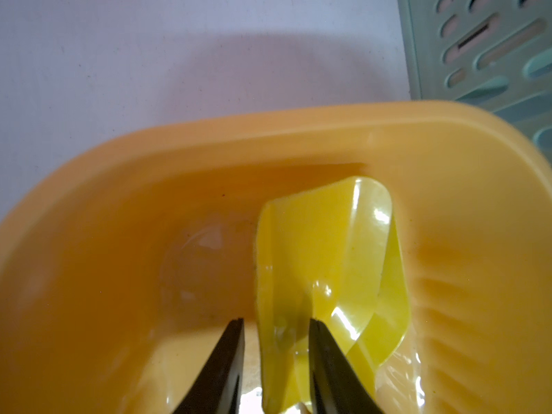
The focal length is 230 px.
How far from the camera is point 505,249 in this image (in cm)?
8.6

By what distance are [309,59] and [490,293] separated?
5.20 inches

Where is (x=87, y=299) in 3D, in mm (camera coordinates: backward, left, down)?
(-76, 62, 28)

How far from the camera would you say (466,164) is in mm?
80

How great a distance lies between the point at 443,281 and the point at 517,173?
0.195 ft

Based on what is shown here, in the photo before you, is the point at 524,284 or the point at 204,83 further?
the point at 204,83

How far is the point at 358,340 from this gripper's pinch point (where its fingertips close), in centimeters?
4.1

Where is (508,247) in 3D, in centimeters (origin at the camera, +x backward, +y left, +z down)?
(-8.5, -8.4, 1.4)

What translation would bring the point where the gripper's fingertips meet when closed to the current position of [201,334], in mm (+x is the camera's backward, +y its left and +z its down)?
(-15, 35, 8)

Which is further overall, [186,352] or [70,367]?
[186,352]

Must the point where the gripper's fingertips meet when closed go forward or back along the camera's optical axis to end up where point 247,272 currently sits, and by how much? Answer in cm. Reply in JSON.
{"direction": "forward", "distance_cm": 2.0}

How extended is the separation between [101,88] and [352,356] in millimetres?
167

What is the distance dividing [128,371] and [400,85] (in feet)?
0.63

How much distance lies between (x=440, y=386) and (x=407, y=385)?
0.051 ft

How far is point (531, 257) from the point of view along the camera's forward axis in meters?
0.08

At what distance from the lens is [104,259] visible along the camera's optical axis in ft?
0.26

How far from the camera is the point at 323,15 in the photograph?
0.423 feet

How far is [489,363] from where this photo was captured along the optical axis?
99 millimetres

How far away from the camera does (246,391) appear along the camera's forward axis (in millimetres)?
115

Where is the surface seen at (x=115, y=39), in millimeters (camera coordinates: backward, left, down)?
(-110, 78, -76)

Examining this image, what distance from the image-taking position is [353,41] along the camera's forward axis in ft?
0.43

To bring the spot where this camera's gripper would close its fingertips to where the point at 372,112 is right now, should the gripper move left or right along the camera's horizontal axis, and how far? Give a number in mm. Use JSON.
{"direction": "right", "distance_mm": 25}

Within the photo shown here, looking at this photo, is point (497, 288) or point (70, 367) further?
point (497, 288)

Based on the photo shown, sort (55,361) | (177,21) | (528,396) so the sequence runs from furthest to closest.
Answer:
(177,21) > (528,396) > (55,361)

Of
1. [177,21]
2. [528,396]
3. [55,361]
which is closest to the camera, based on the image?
[55,361]

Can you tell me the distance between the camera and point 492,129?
6.6cm

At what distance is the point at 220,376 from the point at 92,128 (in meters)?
0.11
